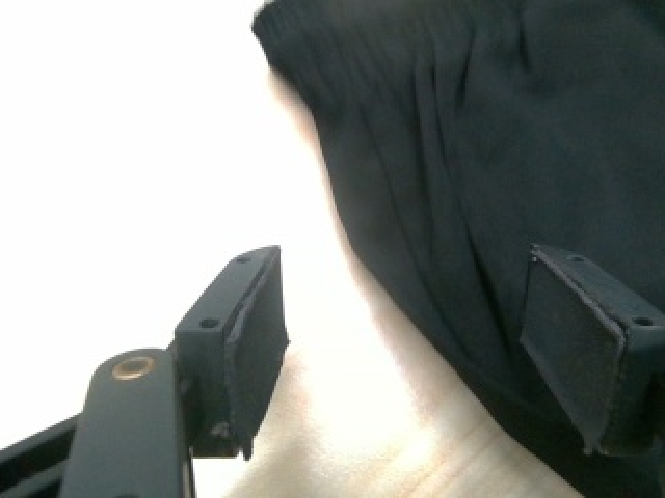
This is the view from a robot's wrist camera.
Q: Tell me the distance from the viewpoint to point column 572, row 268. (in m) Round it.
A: 0.08 m.
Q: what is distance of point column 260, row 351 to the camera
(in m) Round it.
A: 0.09 m.
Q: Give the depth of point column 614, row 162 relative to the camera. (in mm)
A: 174 mm.
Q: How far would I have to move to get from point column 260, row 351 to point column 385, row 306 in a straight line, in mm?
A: 64 mm.
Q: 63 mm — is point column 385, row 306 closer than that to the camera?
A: No.
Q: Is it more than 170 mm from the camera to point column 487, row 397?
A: No.
